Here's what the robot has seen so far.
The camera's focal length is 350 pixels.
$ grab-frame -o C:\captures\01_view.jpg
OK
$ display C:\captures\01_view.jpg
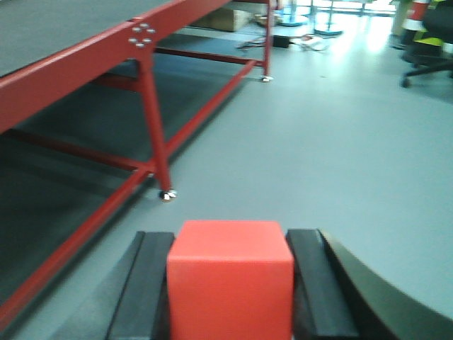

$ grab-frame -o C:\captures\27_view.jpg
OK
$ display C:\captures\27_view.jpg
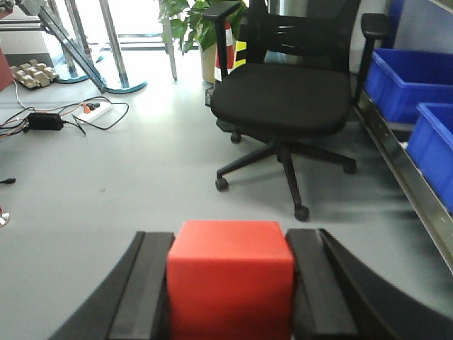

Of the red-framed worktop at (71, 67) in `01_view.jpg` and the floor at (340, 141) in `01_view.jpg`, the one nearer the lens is the red-framed worktop.
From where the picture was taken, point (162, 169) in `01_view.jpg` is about 1.50 meters away.
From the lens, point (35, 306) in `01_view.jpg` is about 1.19 meters away.
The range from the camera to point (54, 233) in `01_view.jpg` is 1.44 meters.
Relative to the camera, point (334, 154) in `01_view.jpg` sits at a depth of 1.81 meters.
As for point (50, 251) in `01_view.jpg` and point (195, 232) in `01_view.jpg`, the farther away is point (50, 251) in `01_view.jpg`.
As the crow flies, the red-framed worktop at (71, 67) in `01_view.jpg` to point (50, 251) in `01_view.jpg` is 0.78 meters.
